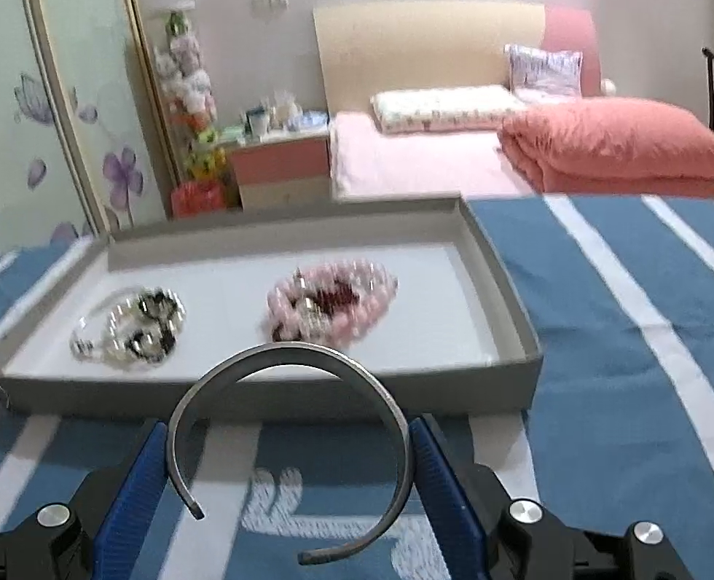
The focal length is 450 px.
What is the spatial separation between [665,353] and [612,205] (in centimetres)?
23.5

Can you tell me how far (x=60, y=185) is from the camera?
129.3cm

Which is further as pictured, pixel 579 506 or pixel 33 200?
pixel 33 200

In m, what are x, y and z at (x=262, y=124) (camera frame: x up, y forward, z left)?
(0.777, 1.978, 0.422)

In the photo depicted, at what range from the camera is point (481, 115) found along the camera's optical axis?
5.653 feet

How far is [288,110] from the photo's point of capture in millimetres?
2035

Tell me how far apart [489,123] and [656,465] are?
5.874 ft

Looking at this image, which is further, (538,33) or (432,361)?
(538,33)

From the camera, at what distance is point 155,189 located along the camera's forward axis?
2050mm

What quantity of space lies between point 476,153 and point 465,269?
133.6 centimetres

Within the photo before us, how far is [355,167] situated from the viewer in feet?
4.878

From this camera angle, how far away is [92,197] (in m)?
1.457

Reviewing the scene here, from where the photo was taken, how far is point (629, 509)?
6.17 inches

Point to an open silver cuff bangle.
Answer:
[291, 428]

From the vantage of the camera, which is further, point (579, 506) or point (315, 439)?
point (315, 439)

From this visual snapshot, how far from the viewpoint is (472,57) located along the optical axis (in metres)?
1.973

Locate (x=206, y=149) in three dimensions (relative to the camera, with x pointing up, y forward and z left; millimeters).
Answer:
(688, 2006, 705)

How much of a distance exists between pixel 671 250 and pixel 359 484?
1.141ft
